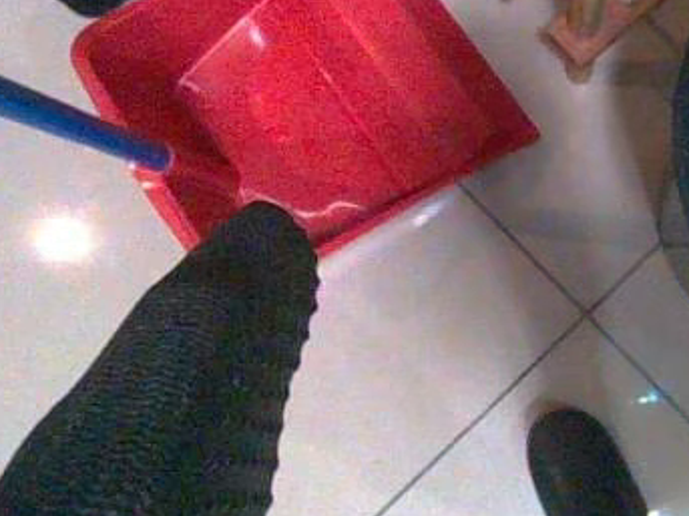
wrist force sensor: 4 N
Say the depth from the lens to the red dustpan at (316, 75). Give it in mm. approximately 667 mm
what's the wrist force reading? 4 N
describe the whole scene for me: The camera looks down at a shiny, light tiled floor with a dustpan and its handle near the top. A dark, ribbed object comes in from the lower left, and another dark rounded shape sits at the lower right. Part of a wooden-looking item shows in the top right corner.
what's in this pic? A dustpan on a tiled floor, with a dark ribbed object reaching in from the lower left.
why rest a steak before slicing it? Resting helps the meat hold on to more of its juices when you cut it.
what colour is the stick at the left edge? The stick is blue.
